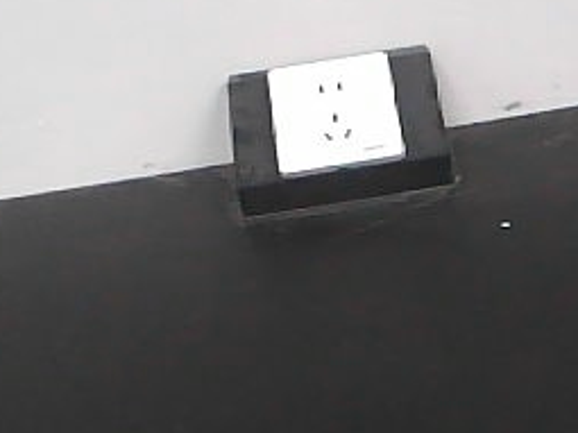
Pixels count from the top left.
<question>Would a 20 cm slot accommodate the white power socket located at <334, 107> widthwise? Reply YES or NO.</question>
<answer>YES</answer>
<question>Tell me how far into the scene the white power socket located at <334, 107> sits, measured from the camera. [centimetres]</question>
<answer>76.3</answer>
